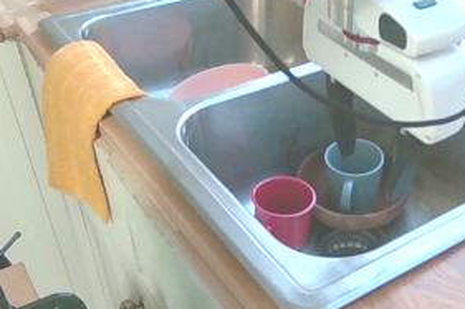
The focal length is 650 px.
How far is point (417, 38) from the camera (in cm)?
48.5
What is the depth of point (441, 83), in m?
0.505
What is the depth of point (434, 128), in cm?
52.3
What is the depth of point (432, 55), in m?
0.506
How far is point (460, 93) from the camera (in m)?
0.521
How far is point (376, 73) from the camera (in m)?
0.566
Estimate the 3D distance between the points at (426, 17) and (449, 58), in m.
0.037
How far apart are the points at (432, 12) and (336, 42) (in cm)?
12.4
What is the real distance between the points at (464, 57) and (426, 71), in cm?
3.9
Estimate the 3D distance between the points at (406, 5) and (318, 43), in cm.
14.5
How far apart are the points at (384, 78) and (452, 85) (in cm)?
6.8
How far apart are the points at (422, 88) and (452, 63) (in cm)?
3.0
